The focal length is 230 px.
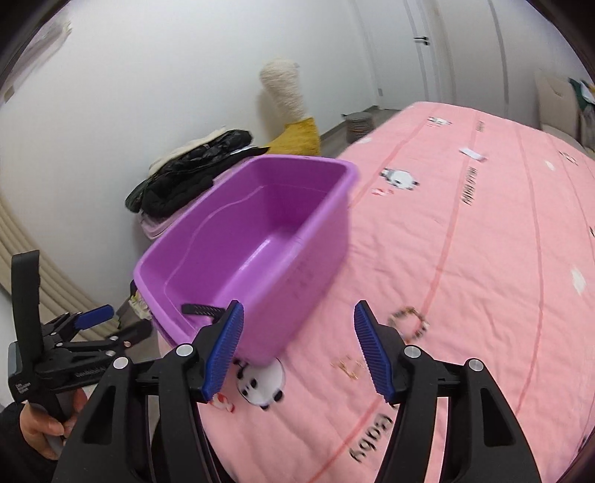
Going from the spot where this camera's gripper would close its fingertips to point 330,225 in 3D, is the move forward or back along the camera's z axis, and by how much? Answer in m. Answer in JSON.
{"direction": "forward", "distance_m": 0.199}

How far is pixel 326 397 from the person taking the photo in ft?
0.954

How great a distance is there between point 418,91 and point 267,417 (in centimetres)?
307.6

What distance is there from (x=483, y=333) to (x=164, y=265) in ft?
1.840

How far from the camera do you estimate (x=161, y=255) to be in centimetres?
35.0

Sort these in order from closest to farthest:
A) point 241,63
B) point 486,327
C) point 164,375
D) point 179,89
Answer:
point 164,375 → point 486,327 → point 179,89 → point 241,63

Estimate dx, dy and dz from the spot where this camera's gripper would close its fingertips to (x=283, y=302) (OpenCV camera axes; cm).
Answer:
(-2.1, 2.8, 16.3)

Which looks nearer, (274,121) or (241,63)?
(241,63)

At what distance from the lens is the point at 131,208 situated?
935 millimetres

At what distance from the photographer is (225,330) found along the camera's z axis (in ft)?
0.298

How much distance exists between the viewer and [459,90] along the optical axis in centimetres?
121.3

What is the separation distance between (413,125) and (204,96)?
1.294 meters

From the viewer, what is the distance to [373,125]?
1716 mm

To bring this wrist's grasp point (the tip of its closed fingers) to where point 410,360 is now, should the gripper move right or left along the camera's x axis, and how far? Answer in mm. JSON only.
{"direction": "right", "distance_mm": 39}

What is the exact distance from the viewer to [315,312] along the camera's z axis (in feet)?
1.291

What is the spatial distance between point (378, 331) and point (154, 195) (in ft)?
3.542

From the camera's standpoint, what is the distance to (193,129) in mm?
1235

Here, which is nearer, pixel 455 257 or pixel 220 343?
pixel 220 343

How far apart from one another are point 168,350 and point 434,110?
1.485m

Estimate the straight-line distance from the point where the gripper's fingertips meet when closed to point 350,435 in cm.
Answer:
25.7

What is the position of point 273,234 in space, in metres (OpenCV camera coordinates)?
(-0.060, -0.046, 0.548)

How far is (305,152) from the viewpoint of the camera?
1.491 meters

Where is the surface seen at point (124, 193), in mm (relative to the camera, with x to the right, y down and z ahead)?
(-1075, -376, 1071)

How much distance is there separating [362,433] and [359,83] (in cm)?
303.1

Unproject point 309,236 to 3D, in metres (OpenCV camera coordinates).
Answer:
(0.012, -0.020, 0.261)

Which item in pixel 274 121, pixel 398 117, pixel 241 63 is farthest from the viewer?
pixel 274 121

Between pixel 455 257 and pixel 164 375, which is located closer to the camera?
pixel 164 375
